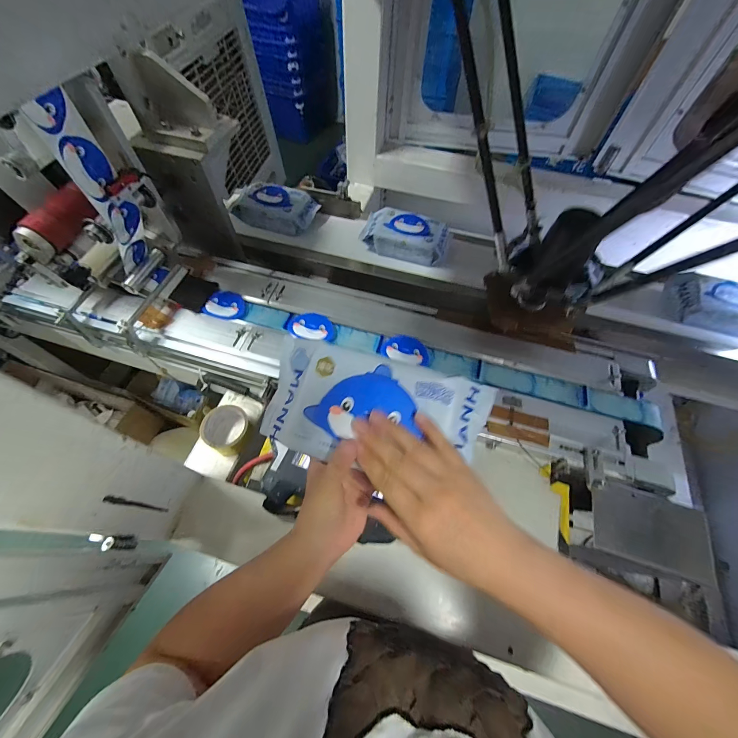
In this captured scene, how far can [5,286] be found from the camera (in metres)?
0.66

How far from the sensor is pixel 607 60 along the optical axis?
0.77 metres

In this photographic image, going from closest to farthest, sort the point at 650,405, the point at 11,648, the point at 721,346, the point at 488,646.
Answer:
the point at 11,648 → the point at 488,646 → the point at 650,405 → the point at 721,346

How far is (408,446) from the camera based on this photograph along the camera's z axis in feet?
0.89

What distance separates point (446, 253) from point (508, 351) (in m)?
0.30

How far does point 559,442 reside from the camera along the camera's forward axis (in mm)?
574

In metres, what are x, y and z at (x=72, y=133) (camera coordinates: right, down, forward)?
(-0.389, -0.309, 0.424)

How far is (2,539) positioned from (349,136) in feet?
3.52

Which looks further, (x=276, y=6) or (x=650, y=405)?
(x=276, y=6)

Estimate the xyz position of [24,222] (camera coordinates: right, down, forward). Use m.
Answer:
(-0.555, -0.236, 0.520)

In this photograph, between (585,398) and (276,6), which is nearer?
(585,398)

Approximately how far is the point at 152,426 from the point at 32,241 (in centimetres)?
80.7

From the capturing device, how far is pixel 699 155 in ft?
1.50

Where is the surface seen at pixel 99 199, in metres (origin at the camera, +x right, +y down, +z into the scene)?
(-0.397, -0.251, 0.476)

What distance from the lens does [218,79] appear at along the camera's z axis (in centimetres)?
110.3

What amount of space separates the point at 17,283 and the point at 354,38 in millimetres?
914

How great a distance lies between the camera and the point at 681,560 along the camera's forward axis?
1.03m

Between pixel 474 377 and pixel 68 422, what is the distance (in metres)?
0.57

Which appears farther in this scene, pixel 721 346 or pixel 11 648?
pixel 721 346

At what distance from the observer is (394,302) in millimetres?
727

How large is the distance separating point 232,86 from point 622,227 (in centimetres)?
137.0

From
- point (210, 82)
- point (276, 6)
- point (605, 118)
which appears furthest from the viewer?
point (276, 6)

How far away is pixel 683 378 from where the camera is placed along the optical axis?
1.17m
